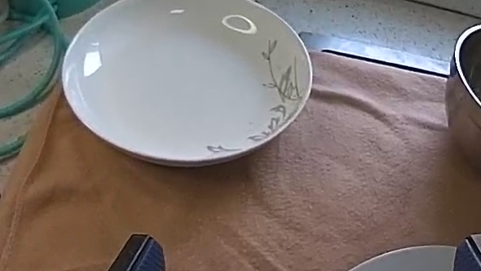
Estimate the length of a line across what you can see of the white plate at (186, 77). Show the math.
Real size: about 17.9 cm
Edge pixels: (62, 76), (311, 76)
Size in the image = 311 - 62 = 249 px
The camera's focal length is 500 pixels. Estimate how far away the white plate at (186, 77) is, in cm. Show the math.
Depth = focal length * real size / size in the image = 500 * 17.9 / 249 = 35.9 cm
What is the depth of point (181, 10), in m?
0.397
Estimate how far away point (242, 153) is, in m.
0.304
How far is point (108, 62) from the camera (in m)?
0.353
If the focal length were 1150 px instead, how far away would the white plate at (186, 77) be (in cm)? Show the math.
Depth = focal length * real size / size in the image = 1150 * 17.9 / 249 = 82.7 cm
